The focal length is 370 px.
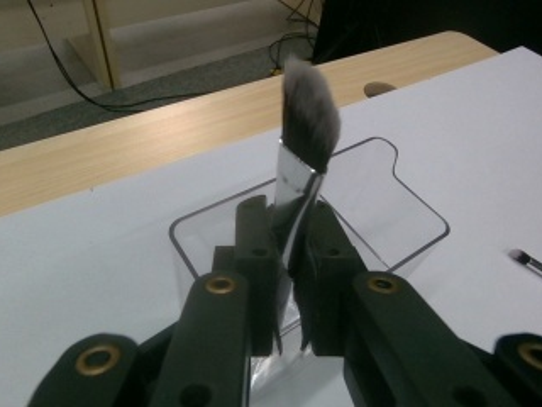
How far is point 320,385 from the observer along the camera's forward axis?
21.3 cm

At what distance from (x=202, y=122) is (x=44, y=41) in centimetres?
109.3

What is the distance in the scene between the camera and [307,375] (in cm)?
21.6

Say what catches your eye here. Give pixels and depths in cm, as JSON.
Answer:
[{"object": "box", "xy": [410, 207], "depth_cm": 20.4}]

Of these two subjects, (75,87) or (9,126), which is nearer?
(9,126)

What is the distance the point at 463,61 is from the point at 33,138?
50.98 inches

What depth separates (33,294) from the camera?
0.718ft

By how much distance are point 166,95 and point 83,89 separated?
12.87 inches

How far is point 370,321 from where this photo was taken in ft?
0.211

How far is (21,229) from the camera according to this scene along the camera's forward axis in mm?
245

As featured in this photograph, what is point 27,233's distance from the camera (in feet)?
0.800

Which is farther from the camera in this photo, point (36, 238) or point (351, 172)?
point (36, 238)

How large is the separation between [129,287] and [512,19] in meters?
1.193

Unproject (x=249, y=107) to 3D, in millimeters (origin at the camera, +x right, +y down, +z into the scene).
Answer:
(-24, -105, 404)

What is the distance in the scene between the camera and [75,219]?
10.11 inches

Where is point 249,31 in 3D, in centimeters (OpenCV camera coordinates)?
(-10.9, -85.9, 182.6)

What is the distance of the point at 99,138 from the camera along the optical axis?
1.132 ft

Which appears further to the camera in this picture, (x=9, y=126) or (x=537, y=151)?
(x=9, y=126)
